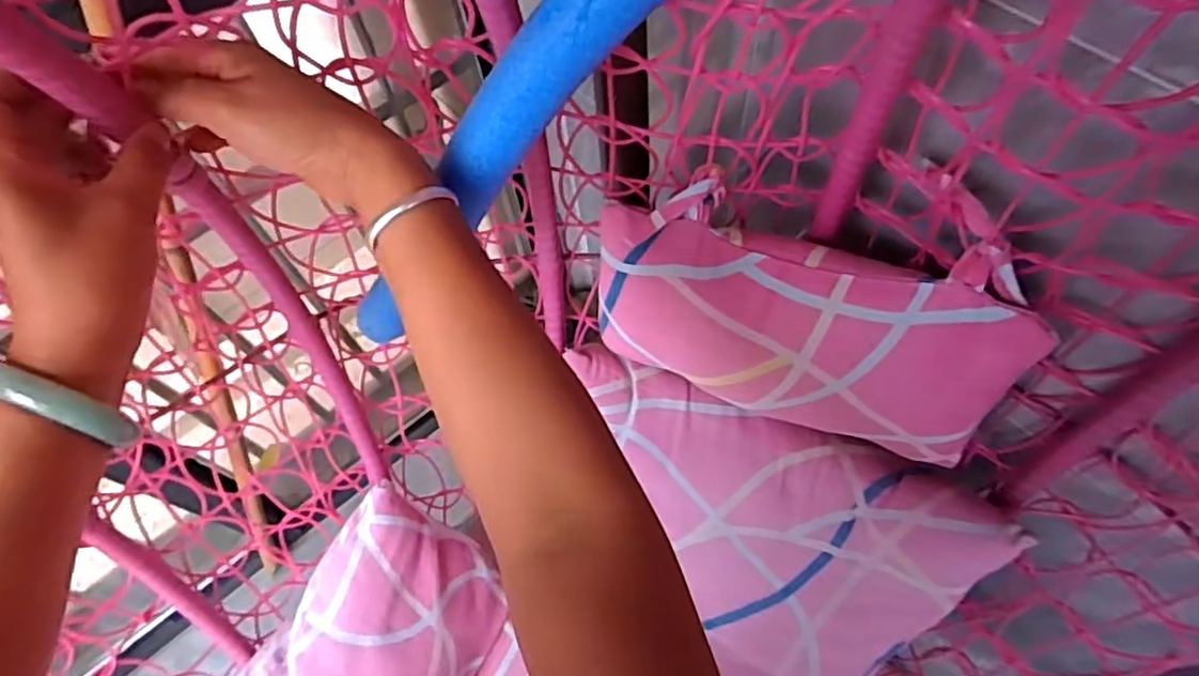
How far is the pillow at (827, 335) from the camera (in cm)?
51.5
